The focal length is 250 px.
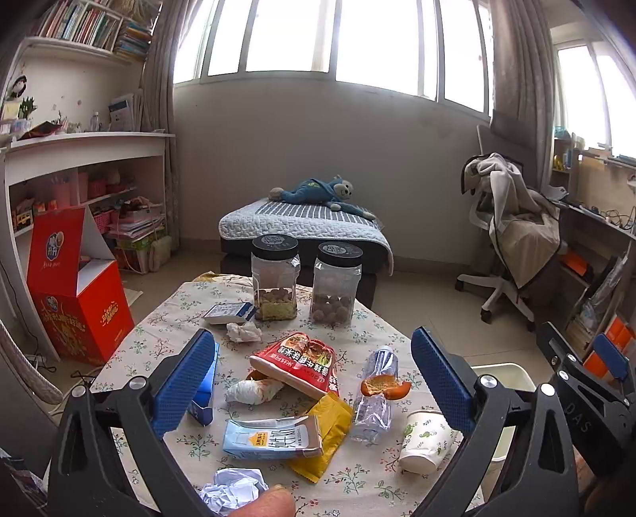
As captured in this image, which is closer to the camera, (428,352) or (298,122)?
(428,352)

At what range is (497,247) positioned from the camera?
2.643ft

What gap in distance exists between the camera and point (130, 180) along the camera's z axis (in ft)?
3.562

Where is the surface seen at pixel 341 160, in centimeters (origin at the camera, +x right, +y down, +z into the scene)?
(15.0, -54.7, 122.0)

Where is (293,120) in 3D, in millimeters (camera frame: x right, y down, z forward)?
(-107, -753, 1138)

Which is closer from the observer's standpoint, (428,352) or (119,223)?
(428,352)

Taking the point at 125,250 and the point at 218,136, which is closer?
the point at 125,250

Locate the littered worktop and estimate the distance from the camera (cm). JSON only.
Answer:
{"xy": [159, 318], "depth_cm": 45.7}

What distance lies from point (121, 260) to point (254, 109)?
3.658 ft

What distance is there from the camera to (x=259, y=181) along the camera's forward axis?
1.273 m

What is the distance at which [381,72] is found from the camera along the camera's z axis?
1.037 m

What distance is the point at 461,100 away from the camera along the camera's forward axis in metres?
1.041

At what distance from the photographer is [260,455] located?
21.5 centimetres

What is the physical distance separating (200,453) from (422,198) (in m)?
1.454

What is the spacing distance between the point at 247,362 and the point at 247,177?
111.2 centimetres

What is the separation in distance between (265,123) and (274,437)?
133.3 centimetres

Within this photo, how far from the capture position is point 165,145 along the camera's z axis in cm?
107.0

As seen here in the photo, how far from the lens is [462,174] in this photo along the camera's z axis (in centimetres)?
102.9
